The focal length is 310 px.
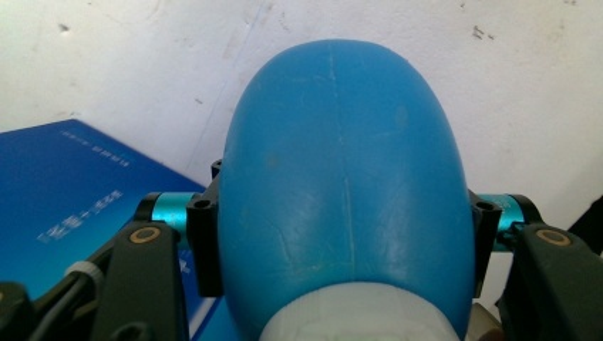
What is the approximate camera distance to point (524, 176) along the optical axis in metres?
0.240

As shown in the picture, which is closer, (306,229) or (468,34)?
(306,229)

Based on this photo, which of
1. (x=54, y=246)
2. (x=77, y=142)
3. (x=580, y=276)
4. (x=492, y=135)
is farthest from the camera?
(x=492, y=135)

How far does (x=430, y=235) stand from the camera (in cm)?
6.6

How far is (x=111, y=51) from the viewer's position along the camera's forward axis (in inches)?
8.47

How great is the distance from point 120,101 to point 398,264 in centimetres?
23.5

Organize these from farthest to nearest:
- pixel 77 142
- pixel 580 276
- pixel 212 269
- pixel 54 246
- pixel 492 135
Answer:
pixel 492 135
pixel 77 142
pixel 54 246
pixel 212 269
pixel 580 276

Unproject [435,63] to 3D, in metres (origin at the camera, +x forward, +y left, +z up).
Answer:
(0.215, -0.094, 0.075)

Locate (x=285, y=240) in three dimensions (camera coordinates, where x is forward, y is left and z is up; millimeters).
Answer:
(65, 3, -15)

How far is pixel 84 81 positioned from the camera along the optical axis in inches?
8.73

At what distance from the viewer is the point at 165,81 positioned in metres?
0.221

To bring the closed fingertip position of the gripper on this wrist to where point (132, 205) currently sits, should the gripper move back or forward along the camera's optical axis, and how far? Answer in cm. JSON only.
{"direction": "forward", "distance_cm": 6.6}

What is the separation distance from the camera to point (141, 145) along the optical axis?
23.6cm

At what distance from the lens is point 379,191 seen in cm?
6.7

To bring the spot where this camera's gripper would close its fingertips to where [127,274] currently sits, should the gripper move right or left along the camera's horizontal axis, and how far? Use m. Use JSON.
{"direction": "left", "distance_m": 0.044}

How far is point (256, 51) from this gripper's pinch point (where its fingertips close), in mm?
141

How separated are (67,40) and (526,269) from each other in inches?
11.07

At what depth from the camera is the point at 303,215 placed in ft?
0.215

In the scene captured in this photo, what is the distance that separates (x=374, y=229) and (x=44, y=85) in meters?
0.268

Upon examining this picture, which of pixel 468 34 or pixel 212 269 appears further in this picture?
pixel 468 34

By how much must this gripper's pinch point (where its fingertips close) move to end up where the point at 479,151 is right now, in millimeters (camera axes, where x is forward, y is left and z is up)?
(121, -127, 22)

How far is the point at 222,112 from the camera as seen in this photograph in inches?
8.96

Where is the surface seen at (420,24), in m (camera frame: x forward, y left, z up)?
(0.207, -0.080, 0.099)

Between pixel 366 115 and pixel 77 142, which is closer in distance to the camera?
pixel 366 115

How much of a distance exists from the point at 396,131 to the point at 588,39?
234 millimetres

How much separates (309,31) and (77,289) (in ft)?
0.640
